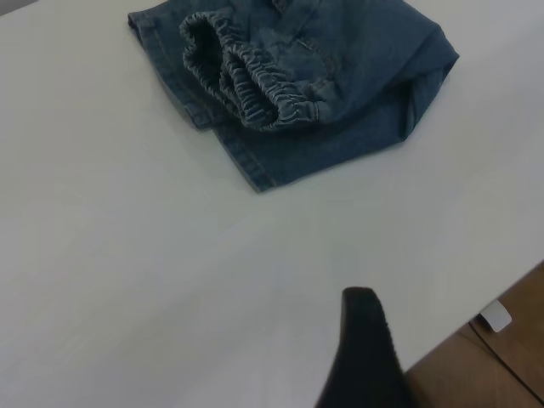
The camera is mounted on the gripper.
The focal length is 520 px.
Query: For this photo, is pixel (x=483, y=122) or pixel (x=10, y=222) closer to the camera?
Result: Pixel (x=10, y=222) is in front.
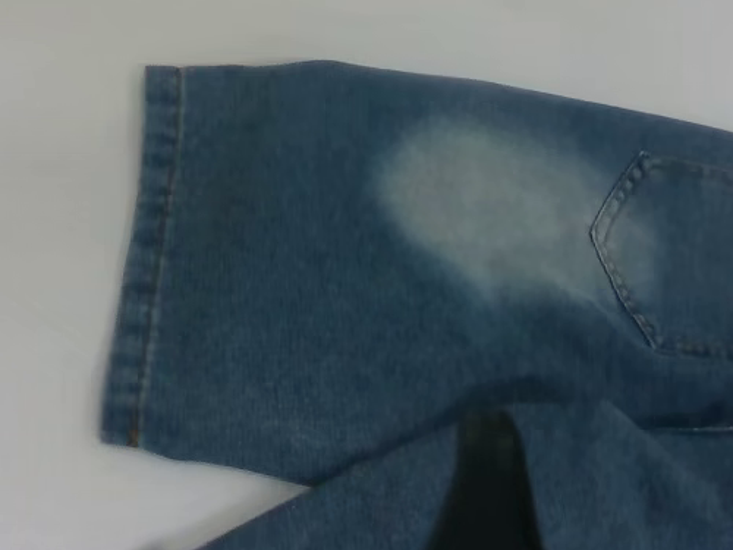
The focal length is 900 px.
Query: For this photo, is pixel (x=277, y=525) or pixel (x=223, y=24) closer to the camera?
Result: Pixel (x=277, y=525) is in front.
